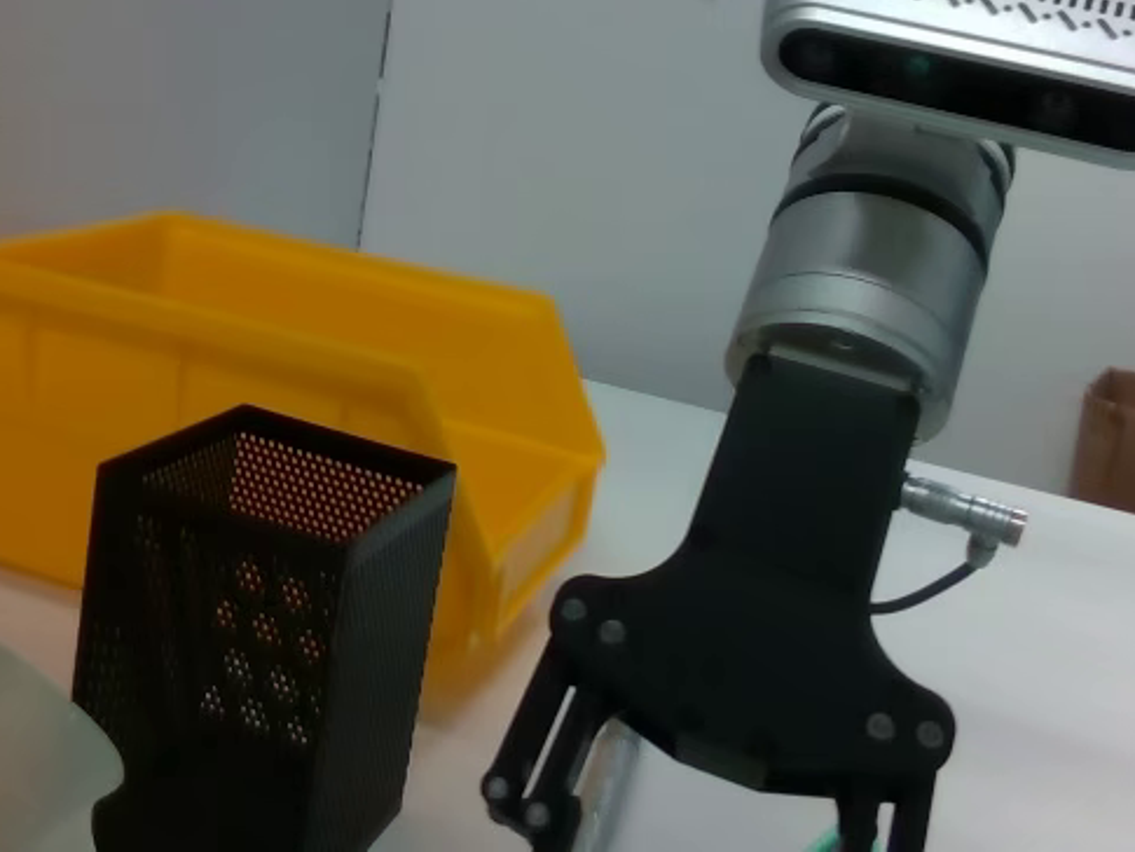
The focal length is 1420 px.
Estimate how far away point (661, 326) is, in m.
0.991
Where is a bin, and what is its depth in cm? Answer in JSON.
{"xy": [239, 359], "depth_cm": 48.1}
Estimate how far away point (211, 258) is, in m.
0.628
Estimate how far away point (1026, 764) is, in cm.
51.9
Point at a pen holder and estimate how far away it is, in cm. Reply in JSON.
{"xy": [258, 644], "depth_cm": 35.5}
